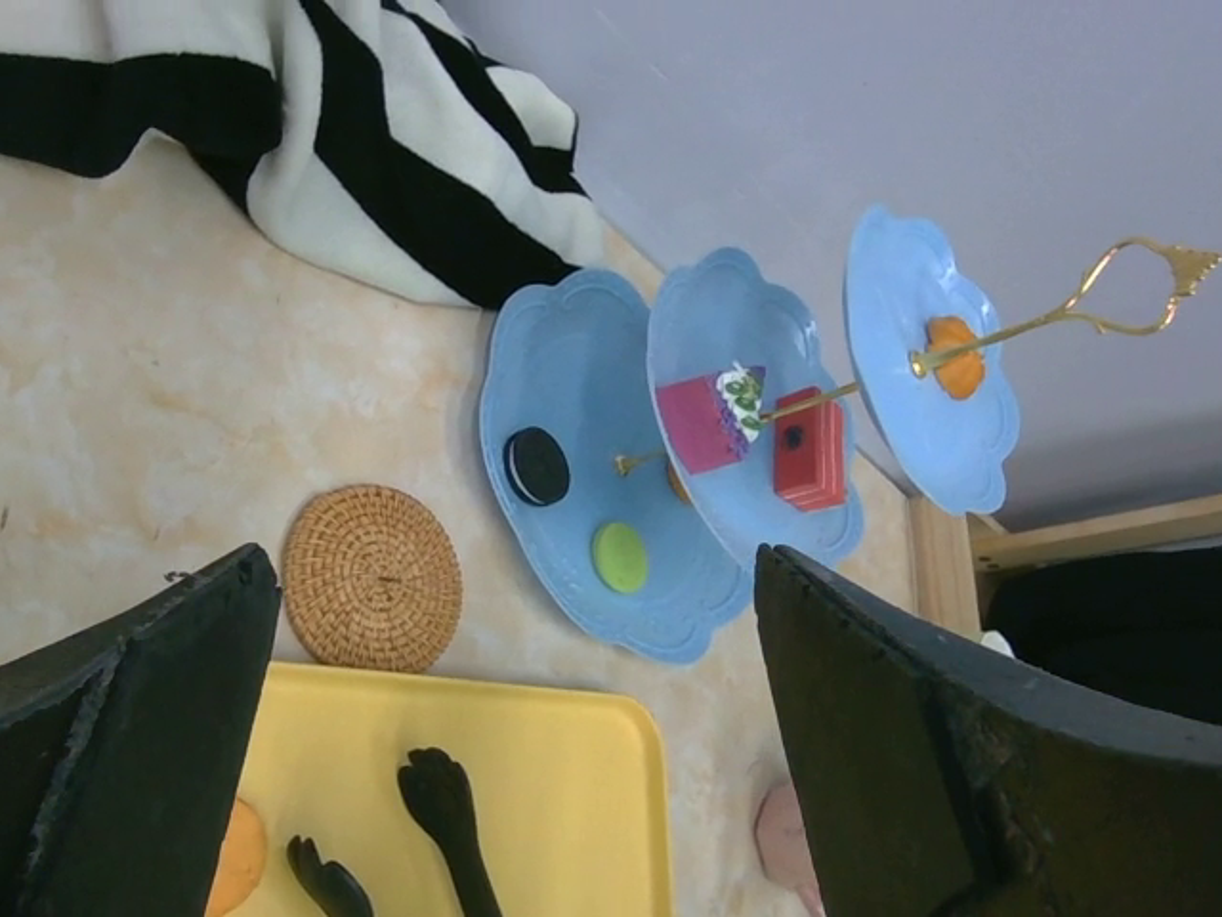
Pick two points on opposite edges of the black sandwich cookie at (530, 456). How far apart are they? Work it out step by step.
Physical size ≈ 4.5 cm
Edge pixels: (518, 431), (553, 501)
Apparent size = √((553 - 518)² + (501 - 431)²) = 78 px
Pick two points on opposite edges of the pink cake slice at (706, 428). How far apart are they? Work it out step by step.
Physical size ≈ 4.7 cm
Edge pixels: (694, 379), (716, 468)
Apparent size = √((716 - 694)² + (468 - 379)²) = 92 px
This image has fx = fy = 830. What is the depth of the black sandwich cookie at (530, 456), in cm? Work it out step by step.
Distance from the camera = focal length × physical size / apparent size = 830 × 4.5 / 78 = 47.9 cm
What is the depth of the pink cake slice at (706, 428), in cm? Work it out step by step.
Distance from the camera = focal length × physical size / apparent size = 830 × 4.7 / 92 = 42.4 cm
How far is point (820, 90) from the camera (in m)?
0.552
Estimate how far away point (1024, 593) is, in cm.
83.8
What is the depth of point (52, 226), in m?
0.349
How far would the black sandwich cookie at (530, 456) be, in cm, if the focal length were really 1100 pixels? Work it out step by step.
Distance from the camera = focal length × physical size / apparent size = 1100 × 4.5 / 78 = 63.5 cm
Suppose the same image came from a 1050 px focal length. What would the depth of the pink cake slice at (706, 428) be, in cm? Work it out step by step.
Distance from the camera = focal length × physical size / apparent size = 1050 × 4.7 / 92 = 53.6 cm
